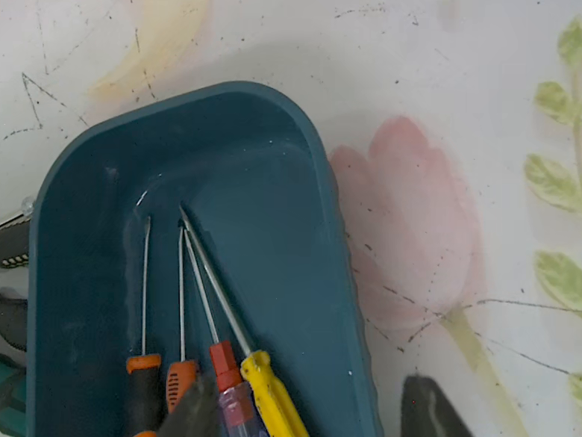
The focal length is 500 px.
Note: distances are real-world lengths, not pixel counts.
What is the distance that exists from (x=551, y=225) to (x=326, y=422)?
14.6 centimetres

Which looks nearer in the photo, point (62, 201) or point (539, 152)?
point (539, 152)

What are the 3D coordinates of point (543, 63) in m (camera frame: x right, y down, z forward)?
(0.134, -0.077, 0.253)

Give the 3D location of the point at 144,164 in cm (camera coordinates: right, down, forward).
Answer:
(-8.8, -3.2, 30.6)

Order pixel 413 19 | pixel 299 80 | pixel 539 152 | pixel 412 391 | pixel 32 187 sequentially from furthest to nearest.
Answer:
1. pixel 32 187
2. pixel 299 80
3. pixel 413 19
4. pixel 539 152
5. pixel 412 391

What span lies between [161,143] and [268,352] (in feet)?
0.404

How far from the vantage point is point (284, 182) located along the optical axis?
0.295 meters

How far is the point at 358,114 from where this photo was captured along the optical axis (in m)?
0.285

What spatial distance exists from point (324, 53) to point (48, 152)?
8.32 inches

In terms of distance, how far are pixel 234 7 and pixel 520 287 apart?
0.762 feet

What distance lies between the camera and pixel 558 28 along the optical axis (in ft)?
0.824

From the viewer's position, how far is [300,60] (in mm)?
301

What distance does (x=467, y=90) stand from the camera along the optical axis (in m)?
0.265

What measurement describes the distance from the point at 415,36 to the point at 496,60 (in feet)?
0.154

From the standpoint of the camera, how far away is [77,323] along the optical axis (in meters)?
0.289

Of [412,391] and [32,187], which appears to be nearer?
[412,391]

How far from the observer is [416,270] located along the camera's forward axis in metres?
0.267

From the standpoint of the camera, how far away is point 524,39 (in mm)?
257

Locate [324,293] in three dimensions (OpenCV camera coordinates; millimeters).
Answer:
(19, 35, 281)

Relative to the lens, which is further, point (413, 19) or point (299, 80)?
point (299, 80)

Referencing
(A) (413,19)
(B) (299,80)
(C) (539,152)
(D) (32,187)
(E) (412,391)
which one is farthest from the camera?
(D) (32,187)

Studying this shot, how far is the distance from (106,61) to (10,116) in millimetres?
89

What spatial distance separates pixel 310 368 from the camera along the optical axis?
0.281 metres
